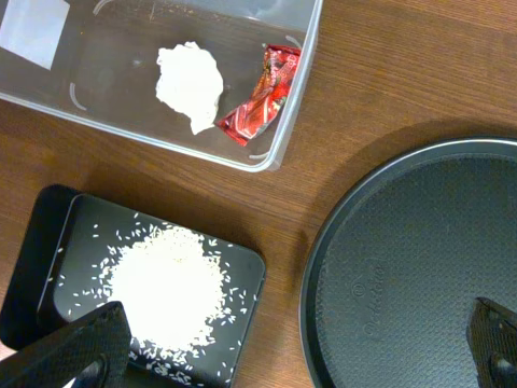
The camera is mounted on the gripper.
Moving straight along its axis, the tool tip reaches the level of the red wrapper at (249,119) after 30.3cm.
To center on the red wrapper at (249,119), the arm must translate left.
